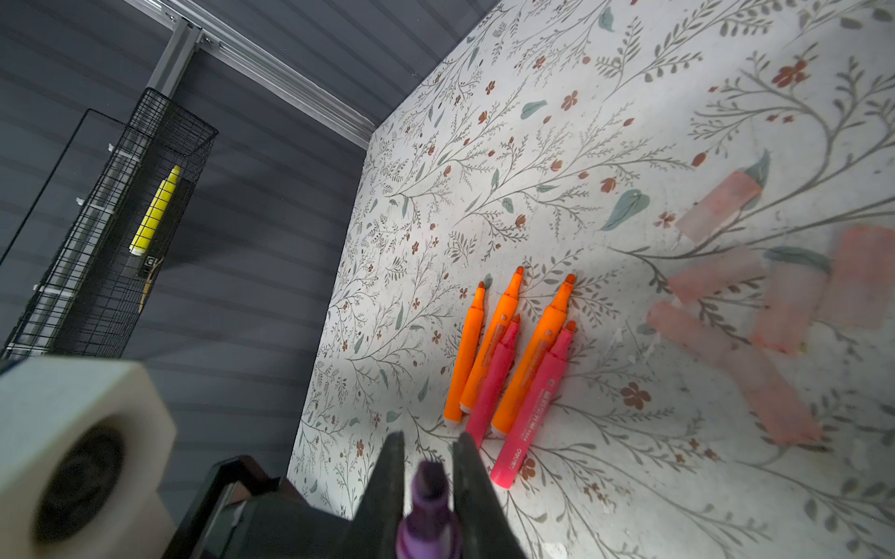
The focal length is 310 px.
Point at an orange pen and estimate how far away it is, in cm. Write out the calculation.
Location: (551, 323)
Endpoints: (497, 431), (574, 275)
Apparent size = sqrt((574 - 497)^2 + (431 - 275)^2) = 174 px
Real size ≈ 11.9 cm
Depth = focal length * real size / apparent size = 310 * 11.9 / 174 = 21.2 cm
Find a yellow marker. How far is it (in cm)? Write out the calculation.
Location: (141, 241)
Endpoints: (134, 255), (178, 166)
Apparent size = sqrt((178 - 134)^2 + (255 - 166)^2) = 99 px
Real size ≈ 12.5 cm
Depth = focal length * real size / apparent size = 310 * 12.5 / 99 = 39.1 cm
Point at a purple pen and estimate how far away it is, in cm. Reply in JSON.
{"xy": [430, 527], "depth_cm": 7.2}
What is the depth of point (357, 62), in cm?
62.0
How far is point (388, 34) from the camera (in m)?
0.554
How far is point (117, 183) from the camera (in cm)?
49.3
